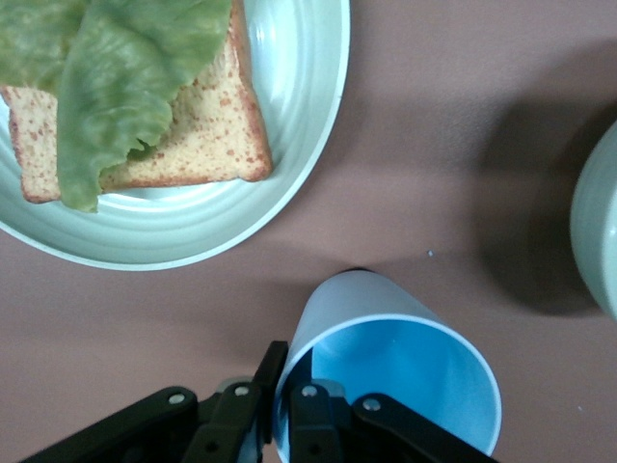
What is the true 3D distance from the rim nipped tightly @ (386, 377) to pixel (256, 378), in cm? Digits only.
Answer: 8.8
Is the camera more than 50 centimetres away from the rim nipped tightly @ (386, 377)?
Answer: no
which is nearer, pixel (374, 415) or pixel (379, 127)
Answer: pixel (374, 415)
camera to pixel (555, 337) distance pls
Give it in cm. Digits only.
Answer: 20.4
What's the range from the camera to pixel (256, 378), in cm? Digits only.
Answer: 13.0
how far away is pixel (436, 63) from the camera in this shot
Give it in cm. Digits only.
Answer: 16.8
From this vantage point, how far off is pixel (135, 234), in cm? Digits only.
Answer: 18.5
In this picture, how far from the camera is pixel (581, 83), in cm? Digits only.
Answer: 16.7
